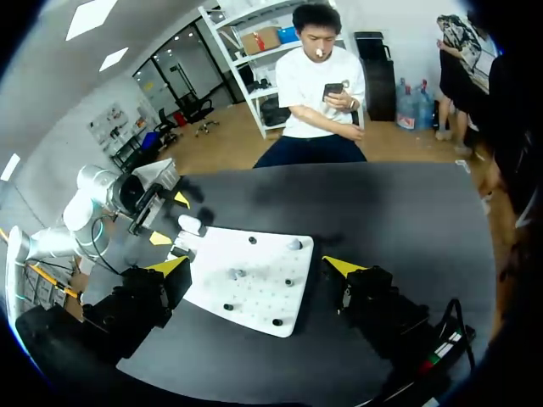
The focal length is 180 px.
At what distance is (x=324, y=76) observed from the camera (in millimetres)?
687

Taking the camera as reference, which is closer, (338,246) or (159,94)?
(338,246)

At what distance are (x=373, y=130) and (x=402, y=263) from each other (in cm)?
180.3

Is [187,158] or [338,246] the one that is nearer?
[338,246]

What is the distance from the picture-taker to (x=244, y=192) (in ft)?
1.353

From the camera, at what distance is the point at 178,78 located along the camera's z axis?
140.27 inches

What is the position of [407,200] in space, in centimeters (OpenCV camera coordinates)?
(25.8, 0.5, 24.0)

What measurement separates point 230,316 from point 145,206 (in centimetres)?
28.6

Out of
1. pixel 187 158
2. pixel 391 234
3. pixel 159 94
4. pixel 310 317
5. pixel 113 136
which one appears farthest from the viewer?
pixel 159 94

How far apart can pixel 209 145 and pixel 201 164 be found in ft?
1.614

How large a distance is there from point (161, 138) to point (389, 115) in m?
4.361

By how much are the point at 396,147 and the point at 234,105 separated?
3440 mm

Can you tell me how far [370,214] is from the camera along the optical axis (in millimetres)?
259

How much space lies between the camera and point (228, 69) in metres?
2.978

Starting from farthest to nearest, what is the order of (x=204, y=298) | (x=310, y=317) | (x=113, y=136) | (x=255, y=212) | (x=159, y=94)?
(x=159, y=94) → (x=113, y=136) → (x=255, y=212) → (x=204, y=298) → (x=310, y=317)

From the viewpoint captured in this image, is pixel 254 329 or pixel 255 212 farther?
pixel 255 212

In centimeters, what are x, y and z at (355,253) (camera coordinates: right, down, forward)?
(13.8, 8.3, 23.1)

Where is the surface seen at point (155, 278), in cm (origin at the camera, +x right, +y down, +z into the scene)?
(-4.9, 3.7, 6.6)

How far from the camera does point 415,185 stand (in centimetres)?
24.9

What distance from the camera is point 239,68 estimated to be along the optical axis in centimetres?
165.1

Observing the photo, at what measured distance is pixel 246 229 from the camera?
33.9 centimetres

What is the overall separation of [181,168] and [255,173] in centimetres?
236.4

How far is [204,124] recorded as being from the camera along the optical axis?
10.023 ft
